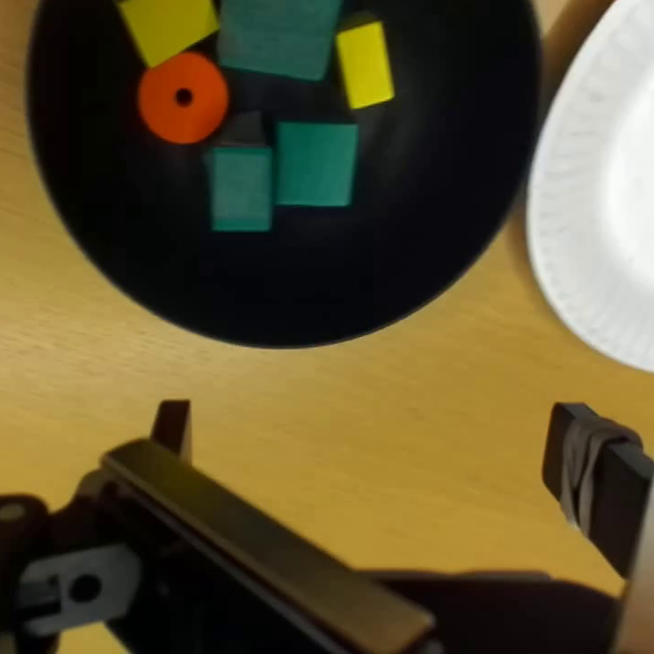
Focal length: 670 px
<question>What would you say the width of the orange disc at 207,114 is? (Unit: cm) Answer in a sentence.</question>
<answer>Edge to edge, the orange disc at 207,114 spans 3.7 cm.</answer>
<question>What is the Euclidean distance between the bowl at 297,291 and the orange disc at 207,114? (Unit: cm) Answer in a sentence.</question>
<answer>The distance of the bowl at 297,291 from the orange disc at 207,114 is about 8.3 cm.</answer>
